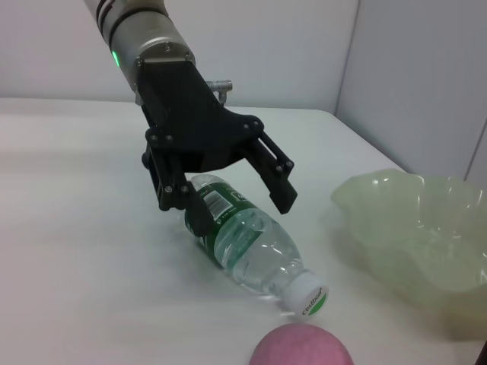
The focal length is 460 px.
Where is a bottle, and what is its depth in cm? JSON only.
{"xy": [247, 242], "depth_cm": 37.7}
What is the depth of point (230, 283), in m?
0.40
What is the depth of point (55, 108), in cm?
72.9
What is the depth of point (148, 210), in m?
0.49
